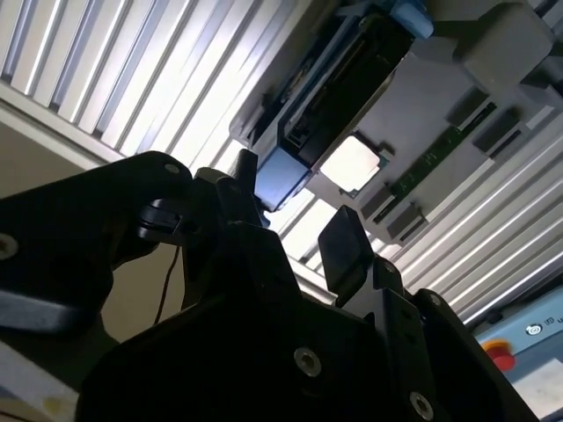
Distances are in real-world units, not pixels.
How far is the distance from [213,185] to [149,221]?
26 mm

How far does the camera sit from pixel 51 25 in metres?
0.273

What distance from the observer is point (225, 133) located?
0.314 m

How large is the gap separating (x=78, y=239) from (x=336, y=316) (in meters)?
0.060

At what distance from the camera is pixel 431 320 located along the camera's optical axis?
0.107 meters

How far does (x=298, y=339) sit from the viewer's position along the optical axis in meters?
0.068

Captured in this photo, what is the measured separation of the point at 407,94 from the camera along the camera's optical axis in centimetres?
28.9

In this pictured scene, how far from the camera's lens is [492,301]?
16.18 inches

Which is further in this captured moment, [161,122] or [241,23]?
[161,122]

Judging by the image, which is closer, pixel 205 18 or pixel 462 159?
pixel 205 18

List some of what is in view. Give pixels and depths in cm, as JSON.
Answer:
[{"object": "disk", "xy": [338, 87], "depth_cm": 14.7}]

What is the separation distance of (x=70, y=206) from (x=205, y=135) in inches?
9.77

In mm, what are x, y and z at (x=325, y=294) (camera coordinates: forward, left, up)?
(407, -53, -98)

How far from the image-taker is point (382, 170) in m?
0.320

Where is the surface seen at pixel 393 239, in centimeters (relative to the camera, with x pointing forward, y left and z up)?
(33.3, -10.8, -2.8)

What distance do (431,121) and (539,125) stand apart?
10.2 cm

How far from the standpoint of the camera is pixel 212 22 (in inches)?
10.64
